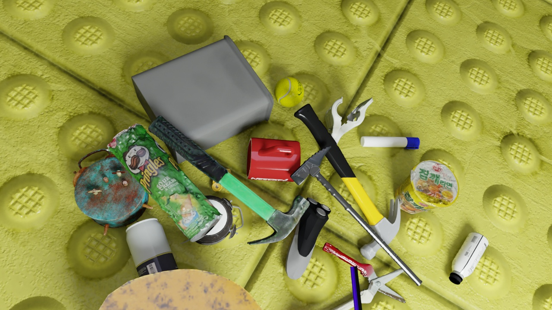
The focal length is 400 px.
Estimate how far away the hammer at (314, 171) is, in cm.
75.4
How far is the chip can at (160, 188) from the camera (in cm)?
68.6
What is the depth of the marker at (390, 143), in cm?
89.4
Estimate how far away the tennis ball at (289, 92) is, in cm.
87.6
